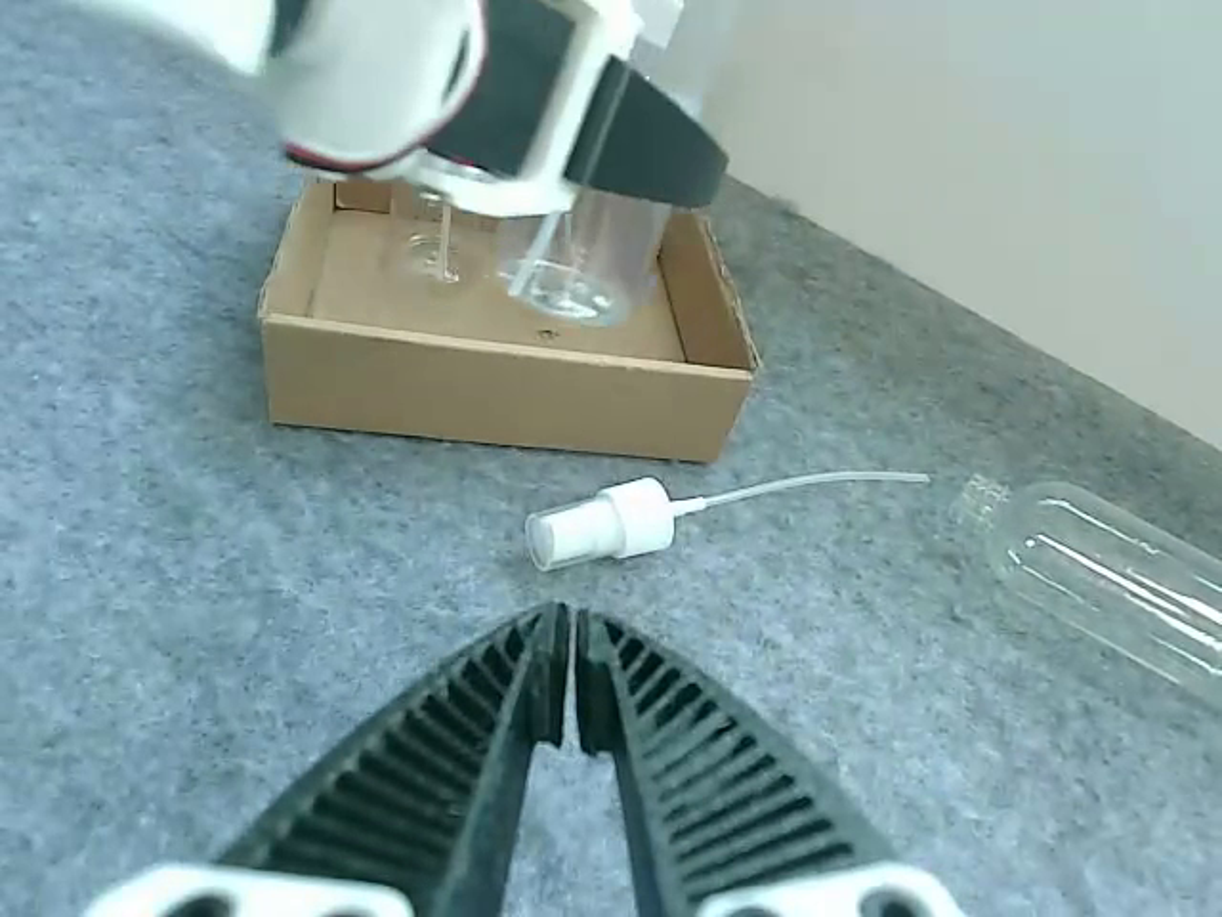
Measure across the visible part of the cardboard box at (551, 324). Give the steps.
Actual span ≈ 15.6 cm
Endpoints: (260, 297), (751, 343)
Span in pixels = √((751 - 260)² + (343 - 297)²) = 493 px
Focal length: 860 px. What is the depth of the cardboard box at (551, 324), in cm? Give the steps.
Depth = focal length × actual span / span in pixels = 860 × 15.6 / 493 = 27.2 cm
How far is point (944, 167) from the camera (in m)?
0.430
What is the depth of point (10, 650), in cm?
20.4
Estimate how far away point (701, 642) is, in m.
0.252
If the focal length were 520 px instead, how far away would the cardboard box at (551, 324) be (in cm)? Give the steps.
Depth = focal length × actual span / span in pixels = 520 × 15.6 / 493 = 16.5 cm
